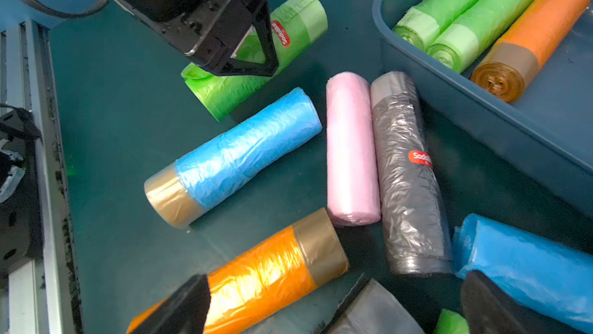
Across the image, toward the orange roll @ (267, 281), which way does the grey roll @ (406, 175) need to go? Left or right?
left

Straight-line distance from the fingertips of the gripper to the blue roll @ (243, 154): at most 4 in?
no

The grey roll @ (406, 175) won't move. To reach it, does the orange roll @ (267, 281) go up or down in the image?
up

